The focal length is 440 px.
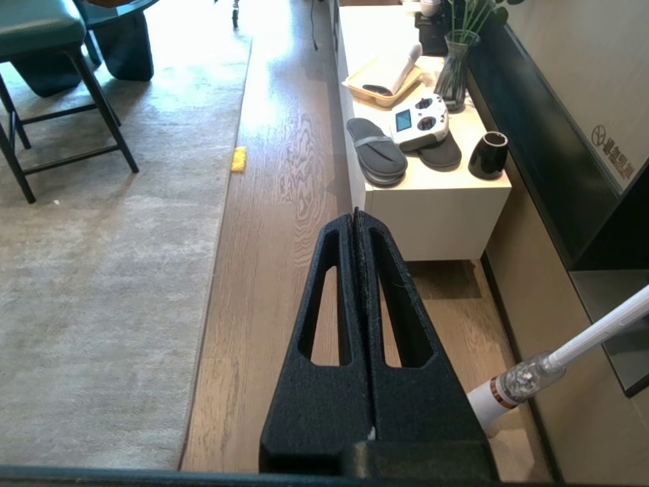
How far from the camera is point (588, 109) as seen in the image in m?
0.95

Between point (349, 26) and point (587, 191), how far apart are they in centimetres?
122.8

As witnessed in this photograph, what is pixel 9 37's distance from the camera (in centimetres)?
124.9

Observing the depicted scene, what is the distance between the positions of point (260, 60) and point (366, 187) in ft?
5.28

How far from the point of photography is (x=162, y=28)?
2.65 meters

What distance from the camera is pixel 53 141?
1891 mm

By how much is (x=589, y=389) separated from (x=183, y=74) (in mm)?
2250

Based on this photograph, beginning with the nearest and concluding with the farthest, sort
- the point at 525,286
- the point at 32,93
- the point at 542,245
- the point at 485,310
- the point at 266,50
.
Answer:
the point at 542,245, the point at 525,286, the point at 485,310, the point at 32,93, the point at 266,50

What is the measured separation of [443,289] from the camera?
1427 mm

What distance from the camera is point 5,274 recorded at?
1.42 m

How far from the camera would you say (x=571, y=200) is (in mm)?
1013

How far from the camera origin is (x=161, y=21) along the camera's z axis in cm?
270.2

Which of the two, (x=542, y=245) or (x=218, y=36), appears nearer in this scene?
(x=542, y=245)

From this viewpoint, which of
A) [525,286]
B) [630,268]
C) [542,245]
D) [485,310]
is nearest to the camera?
[630,268]

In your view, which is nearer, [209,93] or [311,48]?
[209,93]

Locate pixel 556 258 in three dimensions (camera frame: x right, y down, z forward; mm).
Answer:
(562, 35, 1061)

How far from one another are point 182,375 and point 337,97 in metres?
1.54

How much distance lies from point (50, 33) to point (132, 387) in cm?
109.5

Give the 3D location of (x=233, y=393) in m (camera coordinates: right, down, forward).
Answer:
(-0.253, 0.413, 1.179)

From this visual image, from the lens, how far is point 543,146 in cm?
112.4

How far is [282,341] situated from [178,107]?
136.6 cm

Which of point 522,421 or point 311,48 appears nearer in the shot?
point 522,421

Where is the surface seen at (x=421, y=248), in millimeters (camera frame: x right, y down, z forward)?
(291, 15, 1329)
